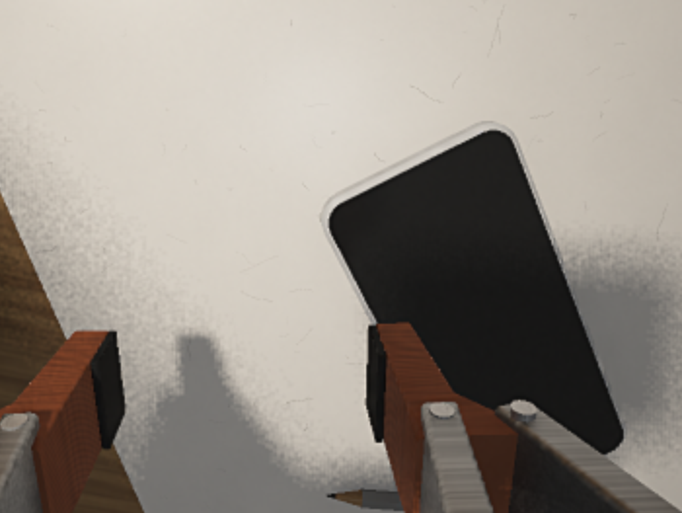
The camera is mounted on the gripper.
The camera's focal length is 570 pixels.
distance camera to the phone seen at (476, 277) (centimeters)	20.6
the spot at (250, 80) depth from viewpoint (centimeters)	18.1
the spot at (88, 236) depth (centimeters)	19.3
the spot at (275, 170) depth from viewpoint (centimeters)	19.3
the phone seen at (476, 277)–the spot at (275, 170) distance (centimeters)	7.9
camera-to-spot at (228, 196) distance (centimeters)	19.4
